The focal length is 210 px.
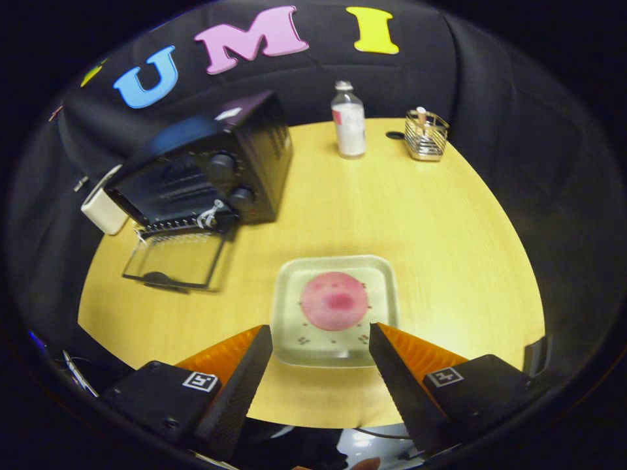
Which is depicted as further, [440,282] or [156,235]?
[156,235]

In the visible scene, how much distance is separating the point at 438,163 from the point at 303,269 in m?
0.377

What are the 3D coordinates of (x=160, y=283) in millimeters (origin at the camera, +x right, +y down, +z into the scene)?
(-262, 91, 288)

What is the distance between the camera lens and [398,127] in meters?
0.512

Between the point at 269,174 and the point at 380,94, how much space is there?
621mm

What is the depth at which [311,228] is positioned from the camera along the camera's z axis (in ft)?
1.103

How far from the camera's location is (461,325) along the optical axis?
0.197m

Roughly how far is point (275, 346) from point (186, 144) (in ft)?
1.039

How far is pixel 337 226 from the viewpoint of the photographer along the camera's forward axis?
12.93 inches

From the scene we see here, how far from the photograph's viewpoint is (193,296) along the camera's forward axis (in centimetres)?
30.5

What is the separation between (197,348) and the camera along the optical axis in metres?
0.244

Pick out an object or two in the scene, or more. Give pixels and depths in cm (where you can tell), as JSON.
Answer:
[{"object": "clear bottle", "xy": [348, 121]}, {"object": "yellow wooden table", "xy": [448, 248], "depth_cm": 26.5}, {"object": "black toaster oven", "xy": [212, 173], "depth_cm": 23.9}, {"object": "pale square plate", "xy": [290, 326], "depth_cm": 24.6}, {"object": "small wire basket", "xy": [426, 134]}]

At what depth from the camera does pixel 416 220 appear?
304 mm

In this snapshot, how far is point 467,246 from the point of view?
258 mm

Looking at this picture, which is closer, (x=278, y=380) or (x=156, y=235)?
(x=278, y=380)

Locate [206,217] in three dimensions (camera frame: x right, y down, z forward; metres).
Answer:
(-0.175, -0.035, 0.320)

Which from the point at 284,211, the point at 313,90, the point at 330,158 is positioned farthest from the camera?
the point at 313,90

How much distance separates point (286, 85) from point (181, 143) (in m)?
0.558
